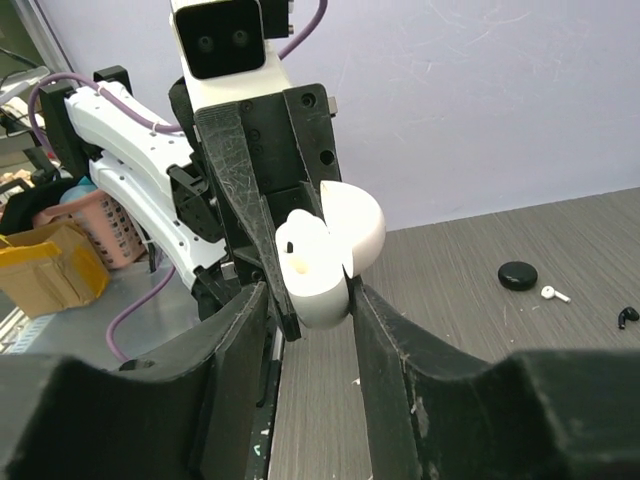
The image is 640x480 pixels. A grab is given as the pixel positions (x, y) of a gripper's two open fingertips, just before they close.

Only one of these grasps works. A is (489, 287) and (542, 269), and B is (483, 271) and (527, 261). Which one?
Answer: A

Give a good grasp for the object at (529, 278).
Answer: [[490, 277], [546, 281]]

